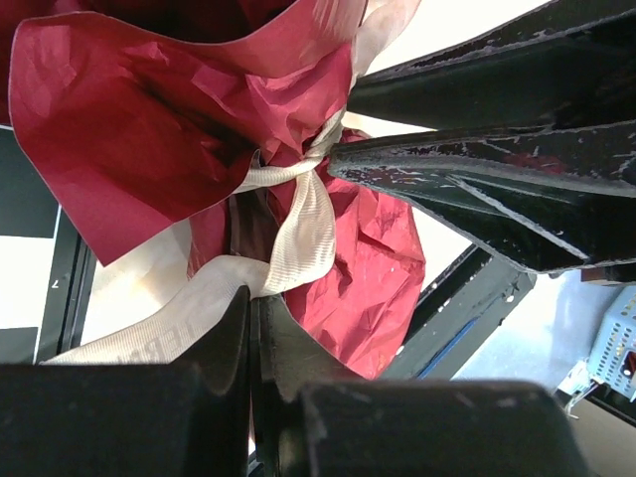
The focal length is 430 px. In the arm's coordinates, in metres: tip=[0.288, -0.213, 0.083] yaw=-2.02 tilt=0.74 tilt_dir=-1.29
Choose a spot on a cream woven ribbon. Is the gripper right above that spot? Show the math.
Cream woven ribbon: pixel (194, 312)
Going straight down, the gripper lands at: (208, 255)
Error right in the picture ≈ -0.019 m
Error up in the picture ≈ -0.006 m
Picture right, in the arm's axes = (cos(yaw), sin(yaw)) = (cos(-2.02), sin(-2.02)) = (-0.434, -0.901)
Picture up, in the arm's axes = (-sin(yaw), cos(yaw)) = (0.901, -0.434)
Move = error right * picture right + error up * picture up = -0.019 * (-0.434, -0.901) + (-0.006) * (0.901, -0.434) = (0.003, 0.020) m
Target = tip + move = (0.288, -0.213) + (0.003, 0.020) = (0.291, -0.193) m
Length of the move = sqrt(0.003^2 + 0.020^2) = 0.02022 m
Lined up (within 0.02 m)? 0.02022 >= 0.02, so no
